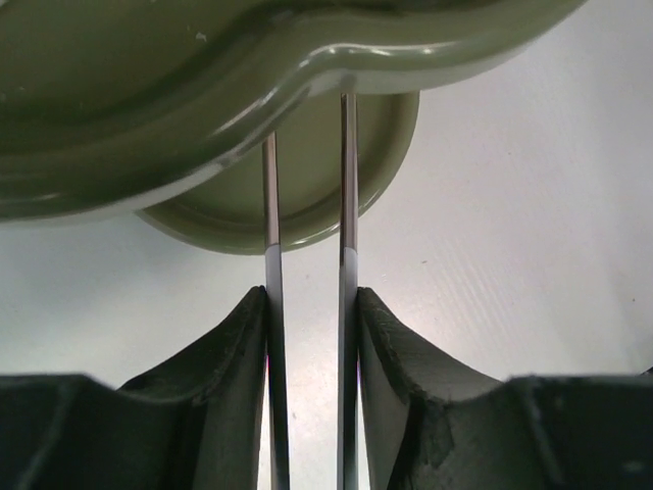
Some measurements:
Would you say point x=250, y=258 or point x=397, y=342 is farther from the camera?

point x=250, y=258

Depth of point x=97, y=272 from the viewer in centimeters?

~21.1 cm

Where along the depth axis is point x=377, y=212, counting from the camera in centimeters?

~23.8 cm

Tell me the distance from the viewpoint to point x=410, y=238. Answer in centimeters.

~24.3 cm

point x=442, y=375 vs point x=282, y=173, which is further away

point x=282, y=173

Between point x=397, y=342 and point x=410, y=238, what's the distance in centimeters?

~15.2 cm

